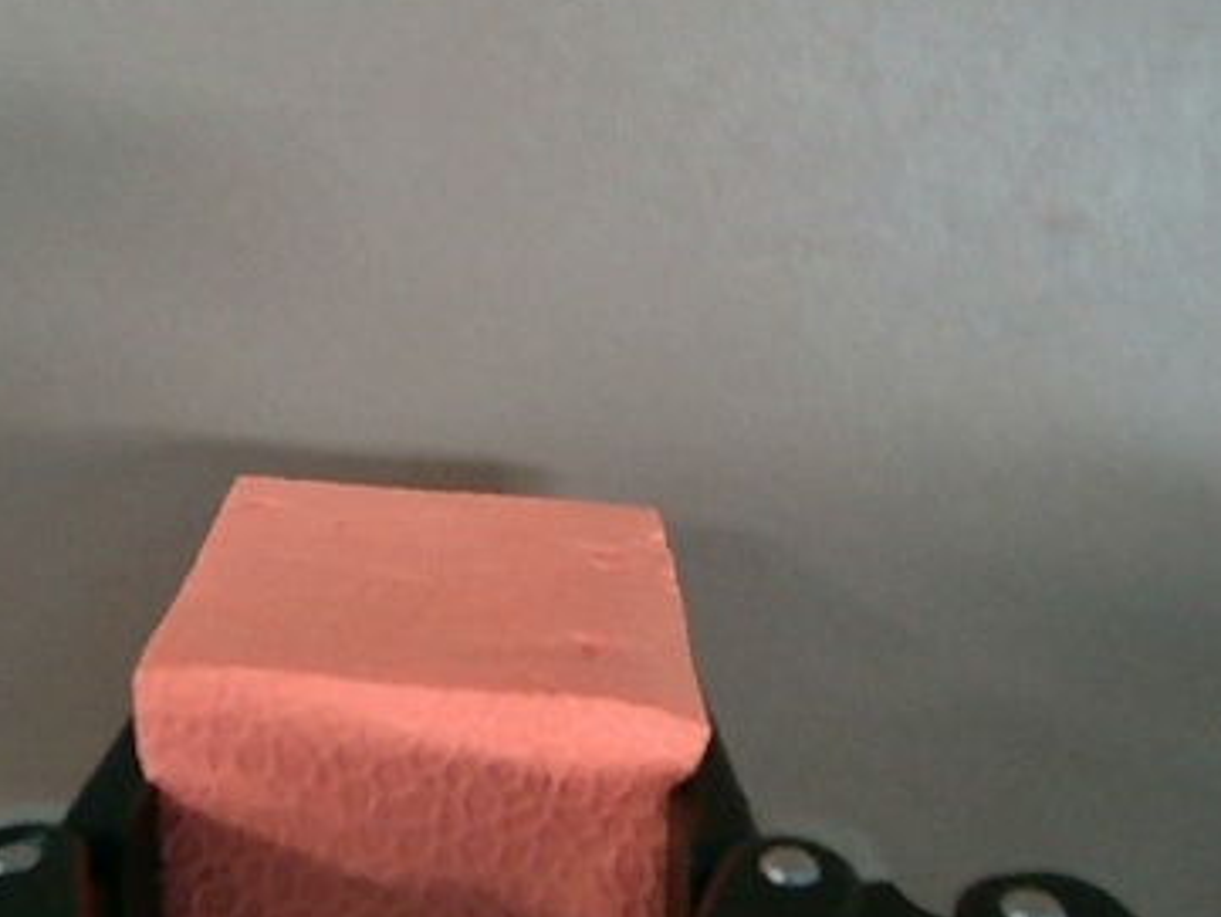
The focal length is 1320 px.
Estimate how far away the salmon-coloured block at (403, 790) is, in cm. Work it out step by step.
Real size: about 5.1 cm
Endpoints: (157, 782), (667, 799)
Size in the image = sqrt((667 - 157)^2 + (799 - 782)^2) = 510 px
Depth = focal length * real size / size in the image = 1320 * 5.1 / 510 = 13.2 cm
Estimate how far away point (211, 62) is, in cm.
20.4
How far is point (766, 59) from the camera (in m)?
0.210
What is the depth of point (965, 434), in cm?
22.0
